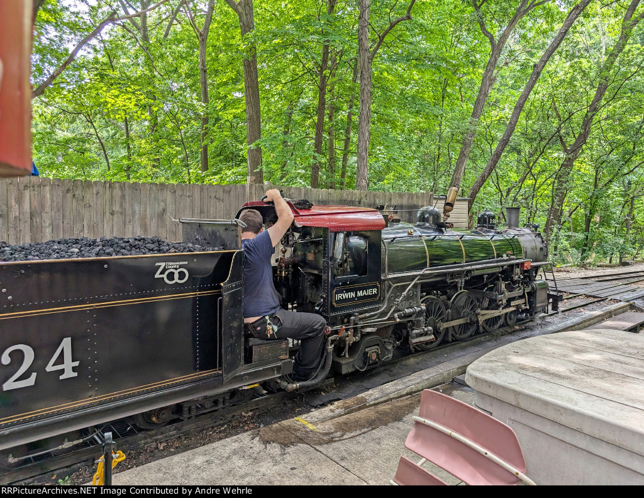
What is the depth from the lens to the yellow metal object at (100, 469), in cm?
252.2
